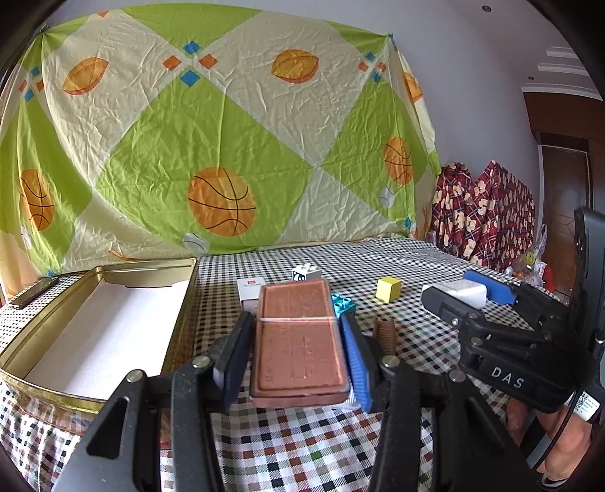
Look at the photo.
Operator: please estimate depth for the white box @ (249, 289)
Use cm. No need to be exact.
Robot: I'd say 30 cm.
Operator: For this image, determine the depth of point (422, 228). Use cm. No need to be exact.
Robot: I'd estimate 76 cm.
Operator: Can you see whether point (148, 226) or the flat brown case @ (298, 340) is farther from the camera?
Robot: The farther one is point (148, 226).
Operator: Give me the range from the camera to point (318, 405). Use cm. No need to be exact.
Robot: Looks like 8 cm.
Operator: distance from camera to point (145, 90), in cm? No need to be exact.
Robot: Somewhere near 33 cm.
